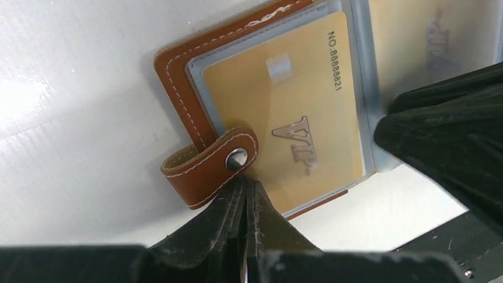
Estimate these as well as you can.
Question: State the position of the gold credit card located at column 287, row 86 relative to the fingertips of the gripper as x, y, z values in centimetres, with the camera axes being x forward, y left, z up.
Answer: (-2.4, -1.5, 3.8)

